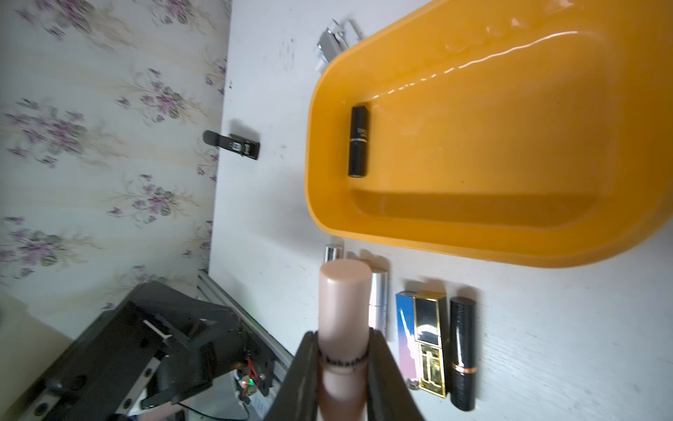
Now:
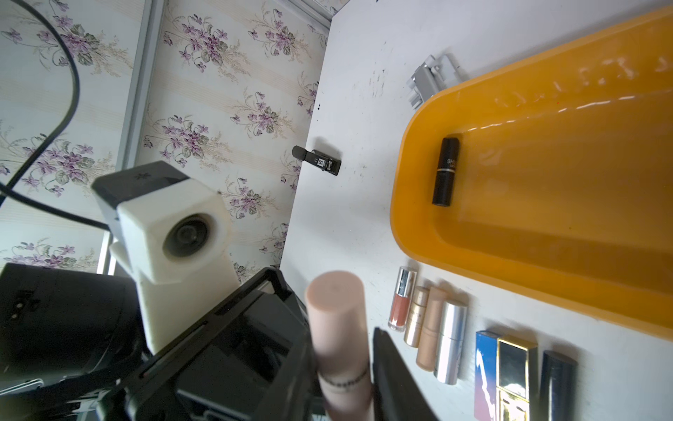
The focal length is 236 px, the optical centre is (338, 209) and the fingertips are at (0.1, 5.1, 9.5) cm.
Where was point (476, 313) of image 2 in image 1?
[395, 276]
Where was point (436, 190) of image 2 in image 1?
[350, 162]
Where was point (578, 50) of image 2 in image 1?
[458, 0]
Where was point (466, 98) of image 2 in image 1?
[367, 62]
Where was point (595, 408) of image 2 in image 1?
[491, 337]
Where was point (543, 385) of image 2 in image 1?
[451, 329]
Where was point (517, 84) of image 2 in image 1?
[408, 43]
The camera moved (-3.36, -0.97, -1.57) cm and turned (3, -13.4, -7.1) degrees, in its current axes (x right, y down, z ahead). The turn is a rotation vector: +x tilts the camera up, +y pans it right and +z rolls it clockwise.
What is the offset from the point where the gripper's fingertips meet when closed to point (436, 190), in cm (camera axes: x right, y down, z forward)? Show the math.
Same point in image 1: (350, 162)
Lens distortion: small
With the camera's turn undone = (350, 162) rotated by (-3, 13.4, 7.1) degrees = (412, 178)
Shift in x = 412 − 436 = -24 px
Pixels from centre = 412 − 338 = 74 px
Depth = (focal length × move right − pixels from centre × move ahead) ÷ shift = (236 × (-3.36) − 74 × (-1.57)) ÷ (-24) = (-792.96 − (-116.18)) ÷ (-24) = -676.78 ÷ (-24) = 28.2 cm
Right of the camera ≈ 11.7 cm
Down from the camera ≈ -2.0 cm
Offset = (right, down, depth) − fingertips = (11.7, -2.0, 28.2) − (0.1, 5.1, 9.5) = (11.6, -7.1, 18.7) cm
Between the fingers? no
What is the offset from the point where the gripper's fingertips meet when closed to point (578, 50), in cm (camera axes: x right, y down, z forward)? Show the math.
Same point in image 1: (458, 0)
Lens distortion: small, but non-square pixels can throw off triangulation
Depth ≈ 15.9 cm
Right of the camera ≈ 16.3 cm
Down from the camera ≈ -10.0 cm
Offset = (right, down, depth) − fingertips = (16.3, -10.0, 15.9) − (0.1, 5.1, 9.5) = (16.2, -15.1, 6.4) cm
Between the fingers? no
